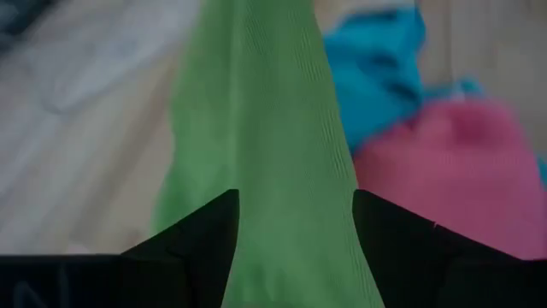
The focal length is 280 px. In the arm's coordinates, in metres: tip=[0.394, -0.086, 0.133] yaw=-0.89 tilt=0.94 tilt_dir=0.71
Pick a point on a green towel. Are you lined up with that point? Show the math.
Green towel: pixel (297, 246)
Where the gripper would land if lowered straight down: (296, 266)
Error right in the image ≈ 0.001 m
Error up in the image ≈ 0.012 m
Image right, in the arm's axes = (cos(yaw), sin(yaw)) = (cos(-0.89), sin(-0.89)) = (0.629, -0.777)
Image up, in the arm's axes = (-sin(yaw), cos(yaw)) = (0.777, 0.629)
Move = error right × image right + error up × image up = 0.001 × (0.629, -0.777) + 0.012 × (0.777, 0.629) = (0.010, 0.007) m
Goal = tip + move = (0.394, -0.086) + (0.010, 0.007) = (0.404, -0.079) m
Length of the move = √(0.010² + 0.007²) = 0.012 m
Lined up (within 0.02 m)? 0.012 < 0.02, so yes
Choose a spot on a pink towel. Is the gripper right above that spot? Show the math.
Pink towel: pixel (449, 166)
Where the gripper would land if lowered straight down: (296, 266)
Error right in the image ≈ 0.092 m
Error up in the image ≈ 0.042 m
Image right, in the arm's axes = (cos(yaw), sin(yaw)) = (cos(-0.89), sin(-0.89)) = (0.629, -0.777)
Image up, in the arm's axes = (-sin(yaw), cos(yaw)) = (0.777, 0.629)
Move = error right × image right + error up × image up = 0.092 × (0.629, -0.777) + 0.042 × (0.777, 0.629) = (0.091, -0.045) m
Goal = tip + move = (0.394, -0.086) + (0.091, -0.045) = (0.485, -0.131) m
Length of the move = √(0.091² + (-0.045)²) = 0.102 m
Lined up (within 0.02 m)? 0.102 ≥ 0.02, so no
